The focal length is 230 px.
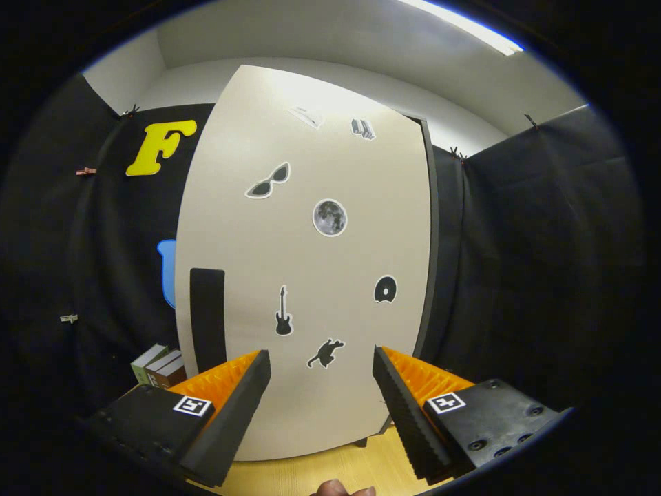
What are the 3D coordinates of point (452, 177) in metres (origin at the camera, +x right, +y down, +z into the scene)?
(0.684, -0.460, 1.085)

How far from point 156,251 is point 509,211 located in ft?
4.679

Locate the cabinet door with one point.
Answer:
(302, 275)

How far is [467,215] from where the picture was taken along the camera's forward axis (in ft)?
3.536

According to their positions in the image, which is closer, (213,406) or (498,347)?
(213,406)

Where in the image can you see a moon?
[330, 218]

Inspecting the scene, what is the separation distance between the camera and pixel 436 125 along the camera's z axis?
1.286 metres

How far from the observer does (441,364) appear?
39.25 inches

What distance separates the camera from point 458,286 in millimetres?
1063

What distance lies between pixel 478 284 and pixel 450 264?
0.626 feet

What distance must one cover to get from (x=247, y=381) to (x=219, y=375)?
0.017 m

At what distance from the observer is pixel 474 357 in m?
0.815

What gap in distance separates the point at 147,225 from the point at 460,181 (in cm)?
148.6

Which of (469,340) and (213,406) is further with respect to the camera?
(469,340)

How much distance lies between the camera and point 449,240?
3.442 ft

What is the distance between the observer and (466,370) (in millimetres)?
822

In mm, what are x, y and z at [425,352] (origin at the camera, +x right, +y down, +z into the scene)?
(502, 616, 988)

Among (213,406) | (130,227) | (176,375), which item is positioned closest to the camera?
(213,406)

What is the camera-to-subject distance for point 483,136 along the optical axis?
143.0 cm

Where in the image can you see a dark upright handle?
(208, 317)

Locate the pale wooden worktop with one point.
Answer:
[316,472]

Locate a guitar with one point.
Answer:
(284, 313)

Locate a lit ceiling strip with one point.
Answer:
(467, 26)
